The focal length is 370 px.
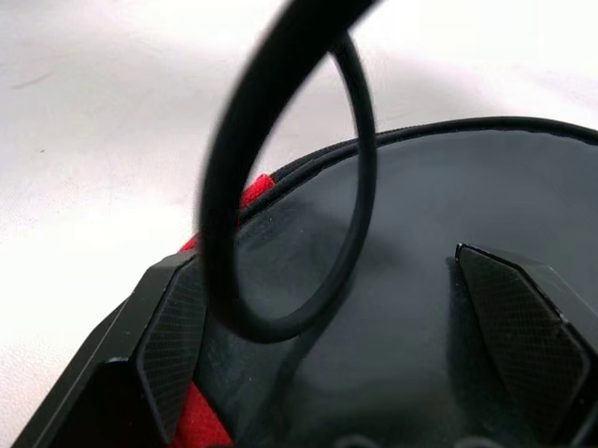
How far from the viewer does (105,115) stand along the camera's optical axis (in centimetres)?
15.3

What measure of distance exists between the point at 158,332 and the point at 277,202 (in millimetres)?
55

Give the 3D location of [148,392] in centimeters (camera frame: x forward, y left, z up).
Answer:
(6.0, 2.4, -2.8)

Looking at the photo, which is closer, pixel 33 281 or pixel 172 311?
pixel 172 311

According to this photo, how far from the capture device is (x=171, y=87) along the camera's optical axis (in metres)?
0.16

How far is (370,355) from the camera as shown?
9.1 cm

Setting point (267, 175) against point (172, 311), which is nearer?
point (172, 311)

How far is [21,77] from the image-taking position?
0.17 metres

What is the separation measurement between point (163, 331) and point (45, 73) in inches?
6.53

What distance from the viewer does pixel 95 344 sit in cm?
6.0

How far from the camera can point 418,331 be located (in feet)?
0.31

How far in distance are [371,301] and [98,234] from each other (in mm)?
88

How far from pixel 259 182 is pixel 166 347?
0.168 ft

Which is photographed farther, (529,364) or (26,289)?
(26,289)

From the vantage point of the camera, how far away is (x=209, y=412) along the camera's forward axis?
76mm

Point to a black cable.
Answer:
(281,187)

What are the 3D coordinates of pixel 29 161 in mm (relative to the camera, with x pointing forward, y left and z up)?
(137, 99, 23)

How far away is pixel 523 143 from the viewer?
0.13 meters
